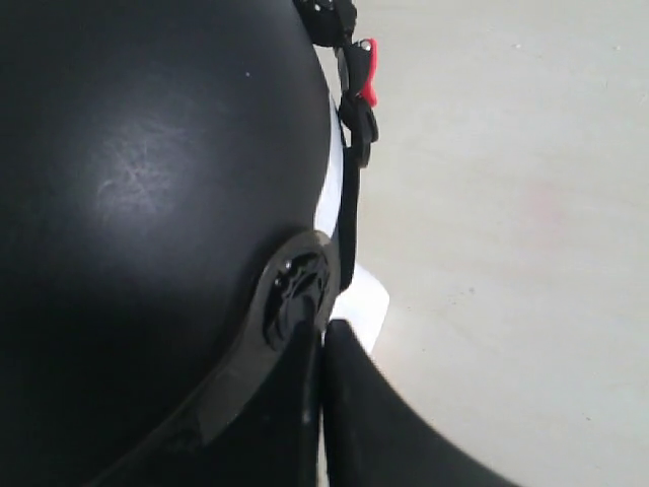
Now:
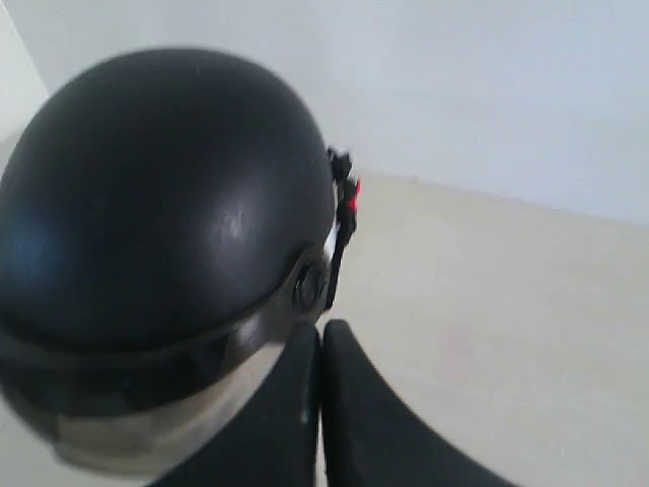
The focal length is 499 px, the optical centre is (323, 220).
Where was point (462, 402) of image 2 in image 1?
[560, 295]
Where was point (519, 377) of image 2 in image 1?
[640, 255]
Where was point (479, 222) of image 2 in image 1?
[577, 27]
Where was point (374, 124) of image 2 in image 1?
out of view
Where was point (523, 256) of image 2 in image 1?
[645, 71]
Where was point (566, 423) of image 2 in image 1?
out of view
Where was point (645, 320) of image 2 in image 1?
out of view
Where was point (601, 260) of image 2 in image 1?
out of view
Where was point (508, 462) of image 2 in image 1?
[624, 370]
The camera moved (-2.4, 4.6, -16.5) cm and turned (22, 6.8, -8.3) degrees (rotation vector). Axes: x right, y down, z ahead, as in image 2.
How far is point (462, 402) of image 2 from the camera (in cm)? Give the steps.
Match in image 1: (560, 295)
Lens distortion: small
Corrected for the turn = (560, 295) rotated by (-22, -6.8, 8.3) degrees = (492, 539)
Disparity in y = 539 - 402 = 137 px
Pixels from centre = 539 - 220 = 319 px
Depth = (focal length * move down - pixels from centre * move ahead) / disparity = (499 * 4.6 - 319 * (-16.5)) / 137 = (2295.4 - (-5263.5)) / 137 = 7558.9 / 137 = 55.2 cm
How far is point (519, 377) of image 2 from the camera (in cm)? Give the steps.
Match in image 1: (640, 255)
Lens distortion: small
Corrected for the turn = (640, 255) rotated by (-22, -6.8, 8.3) degrees = (572, 499)
Disparity in y = 499 - 377 = 122 px
Pixels from centre = 499 - 220 = 279 px
Depth = (focal length * move down - pixels from centre * move ahead) / disparity = (499 * 4.6 - 279 * (-16.5)) / 122 = (2295.4 - (-4603.5)) / 122 = 6898.9 / 122 = 56.5 cm
